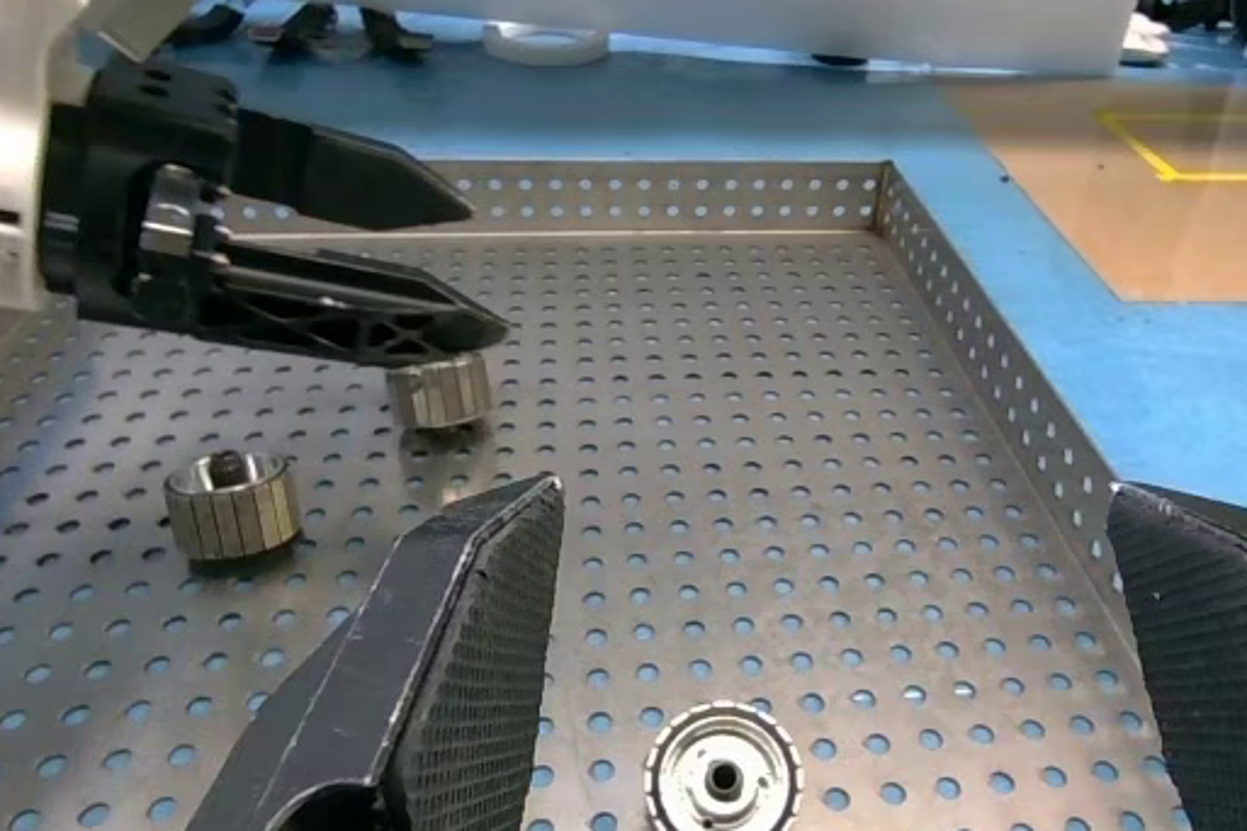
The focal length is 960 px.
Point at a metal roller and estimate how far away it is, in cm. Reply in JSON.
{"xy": [234, 496], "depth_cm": 27.2}
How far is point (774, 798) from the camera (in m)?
0.22
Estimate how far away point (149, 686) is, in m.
0.25
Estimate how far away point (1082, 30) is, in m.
0.74
